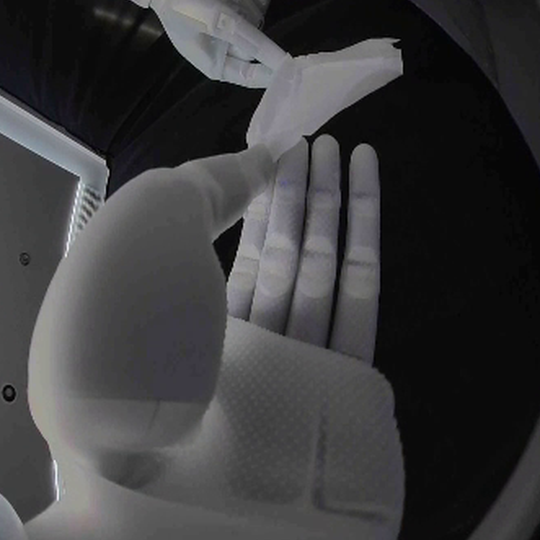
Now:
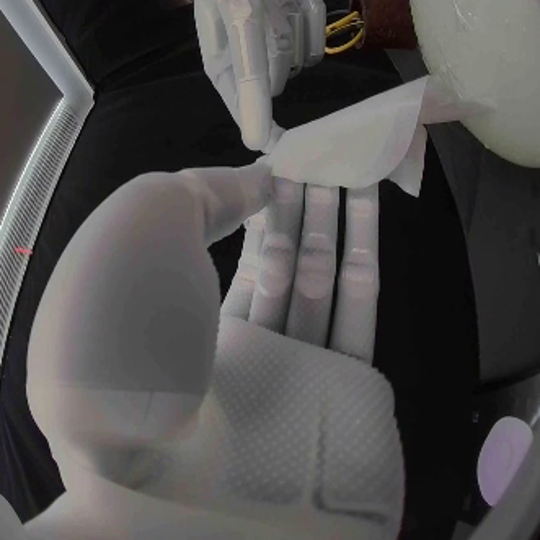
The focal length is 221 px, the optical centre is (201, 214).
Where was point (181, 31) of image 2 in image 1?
[163, 64]
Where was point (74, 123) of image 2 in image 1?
[97, 197]
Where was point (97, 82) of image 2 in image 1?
[105, 151]
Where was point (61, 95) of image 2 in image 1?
[77, 178]
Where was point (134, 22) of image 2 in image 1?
[118, 79]
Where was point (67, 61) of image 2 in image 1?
[73, 145]
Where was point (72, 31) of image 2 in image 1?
[68, 118]
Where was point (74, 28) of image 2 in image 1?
[69, 114]
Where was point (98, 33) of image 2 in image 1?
[91, 107]
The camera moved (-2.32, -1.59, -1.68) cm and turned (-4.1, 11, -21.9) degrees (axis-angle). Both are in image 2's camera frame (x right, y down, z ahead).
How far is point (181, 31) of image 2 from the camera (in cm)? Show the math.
Same point in image 1: (163, 64)
Lens distortion: too large to triangulate
Depth ≈ 90.7 cm
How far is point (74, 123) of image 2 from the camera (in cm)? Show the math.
Same point in image 1: (97, 197)
Lens distortion: too large to triangulate
Depth ≈ 126.8 cm
